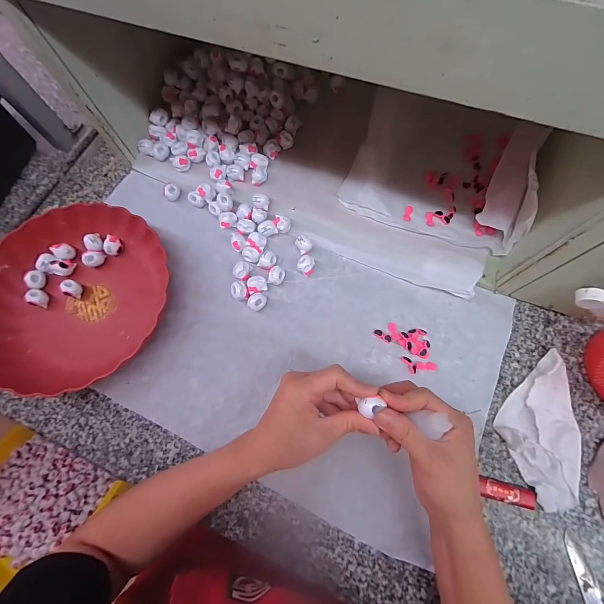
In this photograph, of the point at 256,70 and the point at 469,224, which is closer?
the point at 469,224

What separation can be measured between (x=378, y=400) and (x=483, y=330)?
0.21 meters

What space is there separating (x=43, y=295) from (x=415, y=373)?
498 millimetres

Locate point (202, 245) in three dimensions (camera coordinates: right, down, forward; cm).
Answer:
(-14.5, -8.2, 43.4)

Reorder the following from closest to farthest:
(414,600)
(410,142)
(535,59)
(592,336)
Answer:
1. (535,59)
2. (414,600)
3. (592,336)
4. (410,142)

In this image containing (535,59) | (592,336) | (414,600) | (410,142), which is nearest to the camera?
(535,59)

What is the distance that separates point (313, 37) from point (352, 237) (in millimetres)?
245

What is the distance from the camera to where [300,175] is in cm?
44.2

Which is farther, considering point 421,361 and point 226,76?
point 226,76

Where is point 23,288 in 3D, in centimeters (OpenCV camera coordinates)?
(-37.2, -1.8, 39.9)

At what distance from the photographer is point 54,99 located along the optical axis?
0.53 meters

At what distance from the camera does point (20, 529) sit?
2.811 feet

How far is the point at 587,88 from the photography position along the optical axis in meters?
0.17

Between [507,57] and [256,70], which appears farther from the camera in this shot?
[256,70]

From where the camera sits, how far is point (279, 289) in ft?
1.34

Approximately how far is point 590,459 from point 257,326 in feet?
1.35

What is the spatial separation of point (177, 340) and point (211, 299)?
69mm

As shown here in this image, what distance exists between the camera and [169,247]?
1.434 feet

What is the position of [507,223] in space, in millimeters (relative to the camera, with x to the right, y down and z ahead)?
(253, -97, 368)

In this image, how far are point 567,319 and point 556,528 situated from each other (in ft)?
0.79

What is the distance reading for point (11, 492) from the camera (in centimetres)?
88.7

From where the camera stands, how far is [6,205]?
45.7 cm

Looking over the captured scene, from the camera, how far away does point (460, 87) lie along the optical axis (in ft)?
0.62
